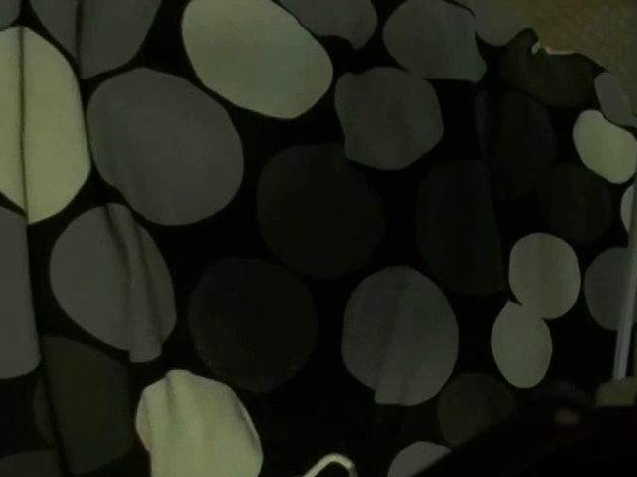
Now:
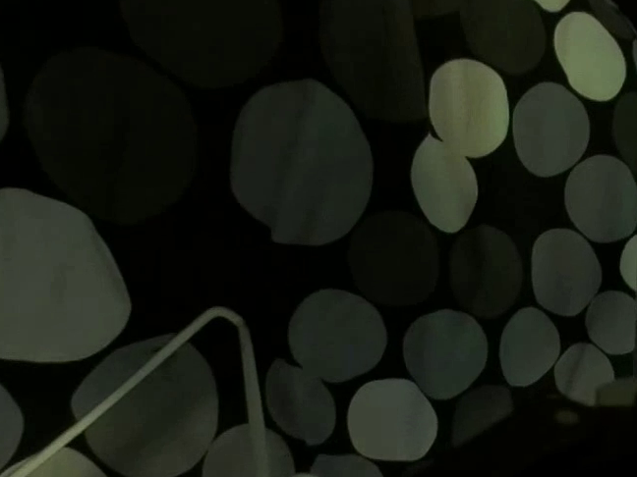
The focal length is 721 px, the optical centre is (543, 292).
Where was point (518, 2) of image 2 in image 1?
[587, 178]
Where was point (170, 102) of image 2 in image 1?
[295, 293]
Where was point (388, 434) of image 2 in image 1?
out of view
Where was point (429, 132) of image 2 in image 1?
[508, 300]
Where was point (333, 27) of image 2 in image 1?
[426, 220]
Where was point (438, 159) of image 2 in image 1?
[517, 323]
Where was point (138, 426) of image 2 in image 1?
out of view
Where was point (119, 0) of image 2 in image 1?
[259, 218]
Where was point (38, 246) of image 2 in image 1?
[195, 414]
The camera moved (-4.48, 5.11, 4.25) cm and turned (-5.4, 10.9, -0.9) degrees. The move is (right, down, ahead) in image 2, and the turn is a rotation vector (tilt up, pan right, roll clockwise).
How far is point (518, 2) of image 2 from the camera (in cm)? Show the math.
In image 1: (587, 178)
Lens distortion: small
Corrected for the turn = (587, 178) rotated by (5.4, -10.9, 0.9) degrees = (451, 106)
Disparity in y = 106 - 2 = 104 px
Pixels from centre = 106 - 292 = -186 px
Depth = (focal length * move down - pixels from centre * move ahead) / disparity = (721 * 5.11 - (-186) * 4.25) / 104 = (3684.31 - (-790.5)) / 104 = 4474.81 / 104 = 43.0 cm
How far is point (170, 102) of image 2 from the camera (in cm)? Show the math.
In image 1: (295, 293)
Lens distortion: small
Corrected for the turn = (295, 293) rotated by (5.4, -10.9, 0.9) degrees = (128, 216)
Disparity in y = 216 - 102 = 114 px
Pixels from centre = 216 - 292 = -76 px
Depth = (focal length * move down - pixels from centre * move ahead) / disparity = (721 * 5.11 - (-76) * 4.25) / 114 = (3684.31 - (-323)) / 114 = 4007.31 / 114 = 35.2 cm
